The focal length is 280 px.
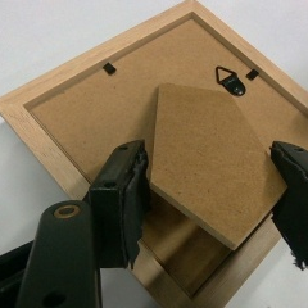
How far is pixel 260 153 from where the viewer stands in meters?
0.09

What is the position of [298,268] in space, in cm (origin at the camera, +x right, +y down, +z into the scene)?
(6.9, 5.5, 12.6)

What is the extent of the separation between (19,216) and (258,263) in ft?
0.34

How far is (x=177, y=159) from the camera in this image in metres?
0.08

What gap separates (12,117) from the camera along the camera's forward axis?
118mm

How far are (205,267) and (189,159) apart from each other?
0.05m

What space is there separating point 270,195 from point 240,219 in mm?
13

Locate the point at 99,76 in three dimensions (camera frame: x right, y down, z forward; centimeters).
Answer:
(-2.5, -3.6, 13.2)

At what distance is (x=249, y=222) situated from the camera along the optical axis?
0.07m

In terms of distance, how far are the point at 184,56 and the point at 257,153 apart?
0.08 m

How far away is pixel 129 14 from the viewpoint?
0.19 m

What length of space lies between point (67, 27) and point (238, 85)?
0.12 meters

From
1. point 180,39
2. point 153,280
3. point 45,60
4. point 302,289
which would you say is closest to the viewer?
point 153,280

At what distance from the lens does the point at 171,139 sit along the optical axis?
0.09m

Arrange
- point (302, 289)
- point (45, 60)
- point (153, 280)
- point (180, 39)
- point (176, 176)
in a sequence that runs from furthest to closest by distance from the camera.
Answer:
1. point (45, 60)
2. point (180, 39)
3. point (302, 289)
4. point (153, 280)
5. point (176, 176)

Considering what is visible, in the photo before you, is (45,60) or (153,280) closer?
(153,280)

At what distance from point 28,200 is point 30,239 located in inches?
0.69

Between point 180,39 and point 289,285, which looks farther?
point 180,39

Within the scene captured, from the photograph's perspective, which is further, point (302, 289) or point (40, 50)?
point (40, 50)

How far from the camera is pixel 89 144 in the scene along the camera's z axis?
0.388ft

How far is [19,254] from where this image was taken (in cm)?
6.6

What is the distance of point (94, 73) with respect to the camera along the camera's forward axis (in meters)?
0.13

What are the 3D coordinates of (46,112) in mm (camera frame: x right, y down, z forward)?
(-45, -18, 124)
